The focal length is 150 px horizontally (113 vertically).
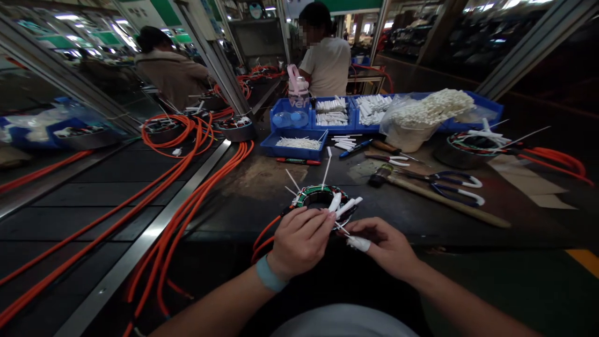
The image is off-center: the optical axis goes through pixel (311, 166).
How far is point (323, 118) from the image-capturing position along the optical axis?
1.989ft

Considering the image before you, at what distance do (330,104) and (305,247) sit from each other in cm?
64.1

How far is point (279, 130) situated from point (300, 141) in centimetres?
10.6

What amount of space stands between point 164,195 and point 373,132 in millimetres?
713

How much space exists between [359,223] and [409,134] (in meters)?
0.368

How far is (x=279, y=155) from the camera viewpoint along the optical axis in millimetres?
488

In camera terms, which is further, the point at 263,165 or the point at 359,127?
the point at 359,127

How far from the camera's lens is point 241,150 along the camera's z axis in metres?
0.526

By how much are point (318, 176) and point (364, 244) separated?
0.249m

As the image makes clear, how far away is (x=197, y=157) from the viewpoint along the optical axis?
53.7 centimetres

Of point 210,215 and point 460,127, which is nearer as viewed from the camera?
point 210,215

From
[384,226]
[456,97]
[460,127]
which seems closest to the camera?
[384,226]

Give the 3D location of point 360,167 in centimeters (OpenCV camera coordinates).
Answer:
(14.7, 0.2, 43.9)

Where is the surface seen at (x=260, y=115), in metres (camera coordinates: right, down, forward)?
(-0.300, -0.404, 0.863)

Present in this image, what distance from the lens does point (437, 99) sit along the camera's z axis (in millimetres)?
342

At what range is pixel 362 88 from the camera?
1920mm

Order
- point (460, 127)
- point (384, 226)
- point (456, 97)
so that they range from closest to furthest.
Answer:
1. point (384, 226)
2. point (456, 97)
3. point (460, 127)

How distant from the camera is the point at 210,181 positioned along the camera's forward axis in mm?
377

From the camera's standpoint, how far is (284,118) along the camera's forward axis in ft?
1.649

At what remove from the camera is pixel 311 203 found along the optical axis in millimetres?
347

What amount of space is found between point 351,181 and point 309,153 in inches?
6.44

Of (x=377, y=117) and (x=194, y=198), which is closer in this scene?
(x=194, y=198)

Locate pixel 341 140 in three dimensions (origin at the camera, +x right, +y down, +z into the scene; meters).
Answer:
(0.115, -0.131, 0.542)
